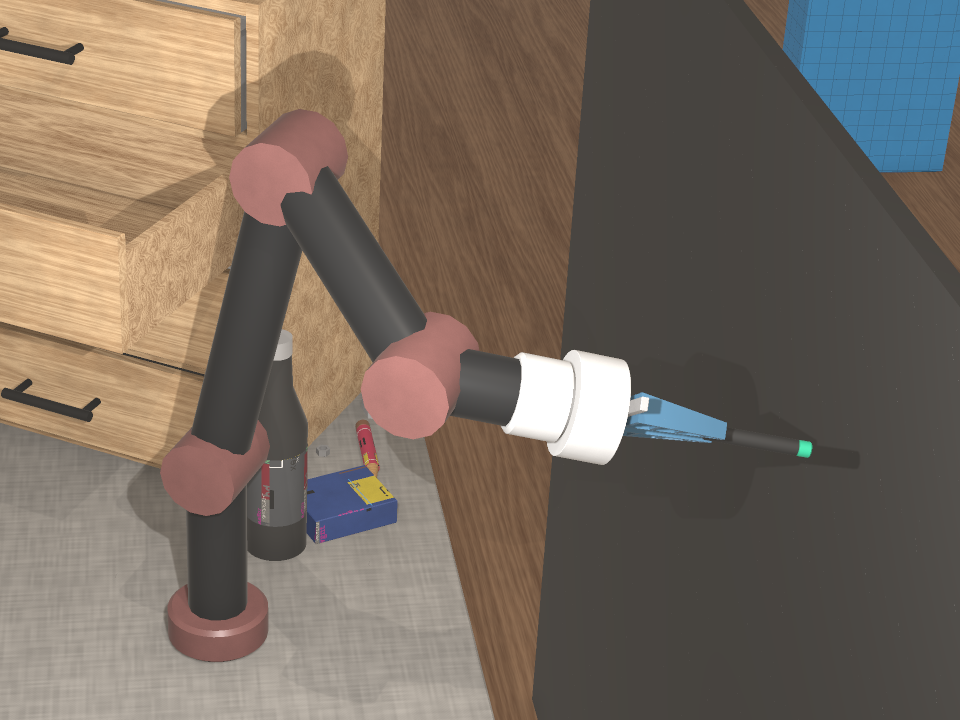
Estimate how far the box at pixel 347,504 lies from the bottle at pixel 282,468 in the physical scene. A rough figure will do.
Around 0.1 m.
What would you say the width of the box at pixel 347,504 is? A rough figure will do.
Around 0.1 m.
Compute the depth of the box at pixel 347,504 in camera coordinates. A rough figure will do.
Around 2.0 m.
